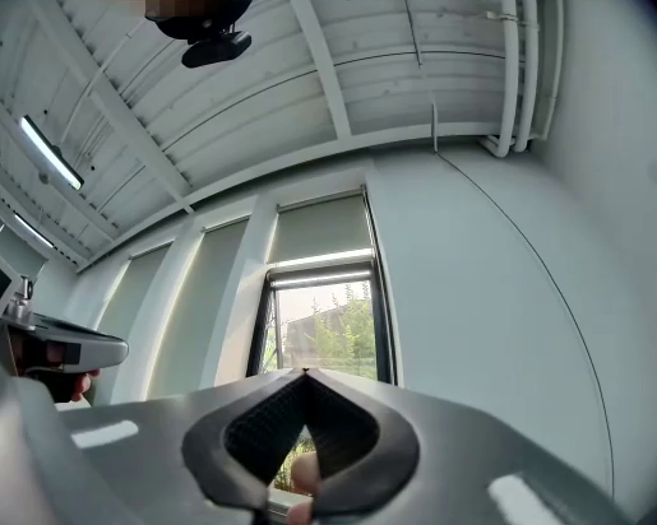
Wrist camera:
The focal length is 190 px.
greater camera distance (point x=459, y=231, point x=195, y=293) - Point x=195, y=293.
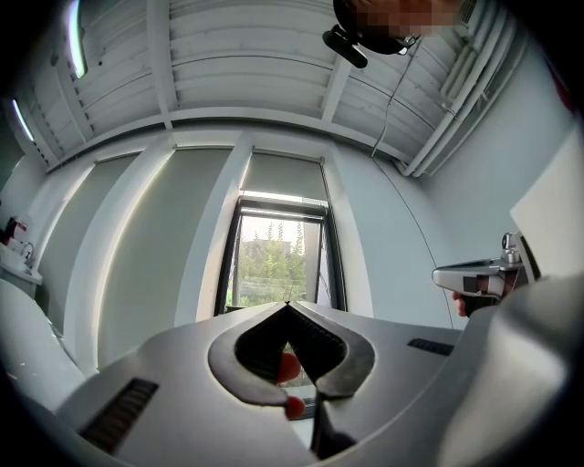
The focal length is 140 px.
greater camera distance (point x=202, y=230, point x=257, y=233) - Point x=257, y=233.
